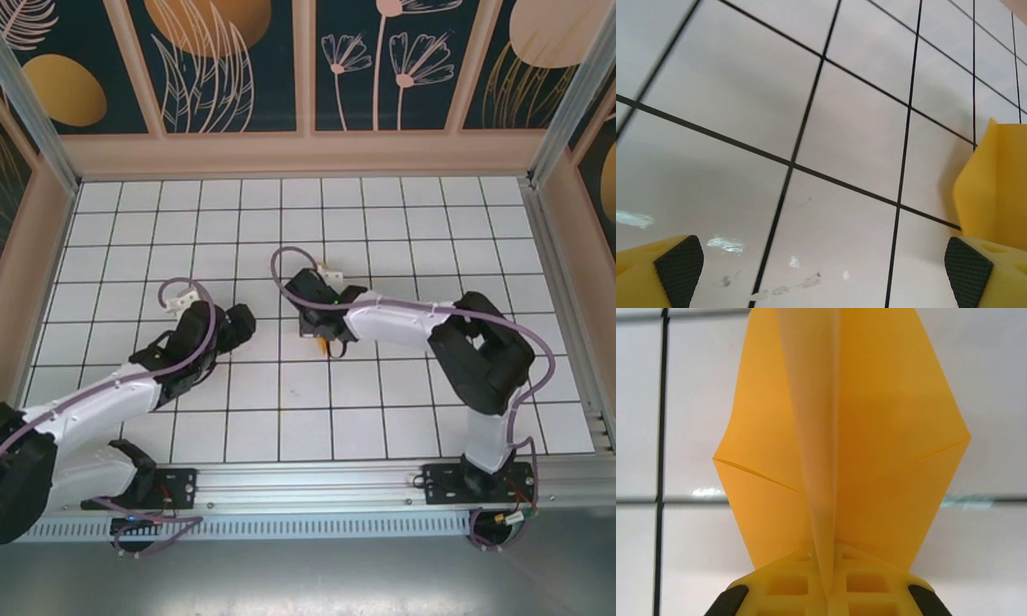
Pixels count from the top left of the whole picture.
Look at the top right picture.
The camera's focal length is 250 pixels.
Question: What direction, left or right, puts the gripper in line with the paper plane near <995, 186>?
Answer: Confirmed: right.

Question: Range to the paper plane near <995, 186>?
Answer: 10.1 in, roughly.

